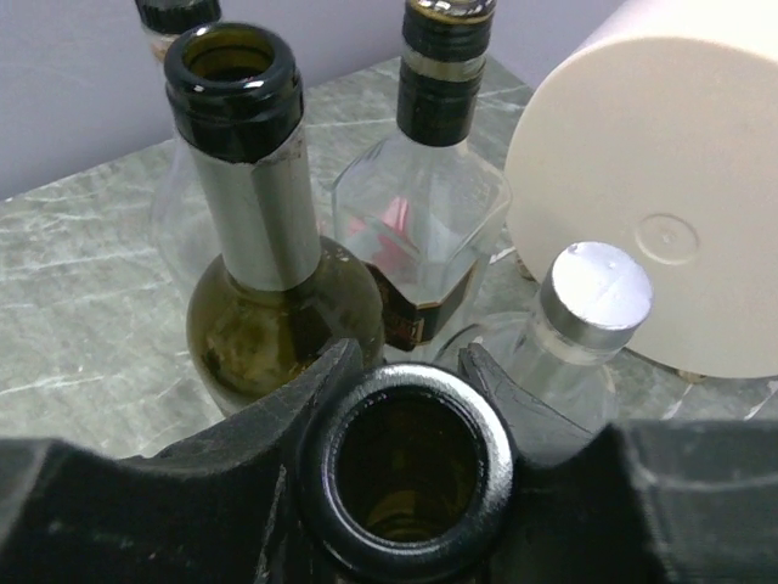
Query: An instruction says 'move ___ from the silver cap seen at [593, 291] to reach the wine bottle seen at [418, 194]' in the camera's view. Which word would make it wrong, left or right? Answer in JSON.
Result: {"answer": "right"}
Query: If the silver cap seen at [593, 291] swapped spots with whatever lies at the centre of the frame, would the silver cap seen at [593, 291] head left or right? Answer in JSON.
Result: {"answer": "left"}
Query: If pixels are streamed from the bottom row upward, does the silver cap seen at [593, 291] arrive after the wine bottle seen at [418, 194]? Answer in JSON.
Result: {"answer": "no"}
